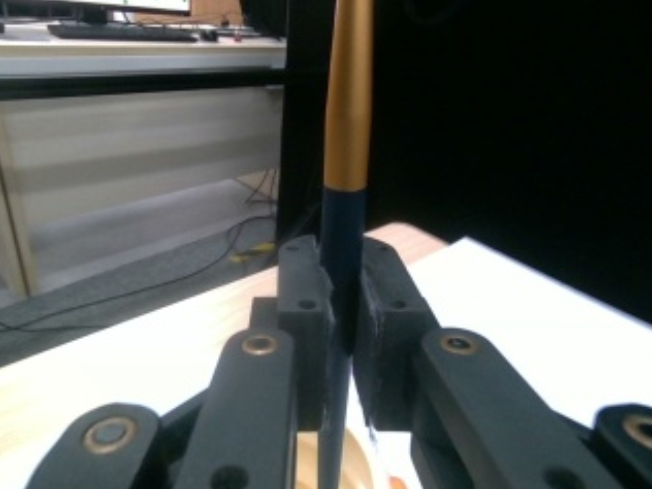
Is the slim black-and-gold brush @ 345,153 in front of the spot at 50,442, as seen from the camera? yes
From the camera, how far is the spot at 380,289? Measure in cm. 8.7 cm
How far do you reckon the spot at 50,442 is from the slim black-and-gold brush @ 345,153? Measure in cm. 28.7 cm
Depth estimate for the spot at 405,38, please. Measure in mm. 1348 mm
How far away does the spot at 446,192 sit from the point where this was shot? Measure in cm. 133.4 cm
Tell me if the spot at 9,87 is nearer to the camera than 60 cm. no
